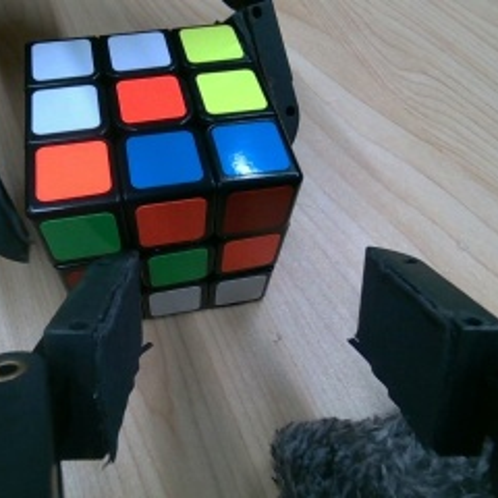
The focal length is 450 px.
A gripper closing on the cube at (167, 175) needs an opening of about 49 mm.
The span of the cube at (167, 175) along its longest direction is 74 mm.
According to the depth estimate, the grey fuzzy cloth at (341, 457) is 97 mm from the camera.
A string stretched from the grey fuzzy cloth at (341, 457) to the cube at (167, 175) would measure 71 mm.
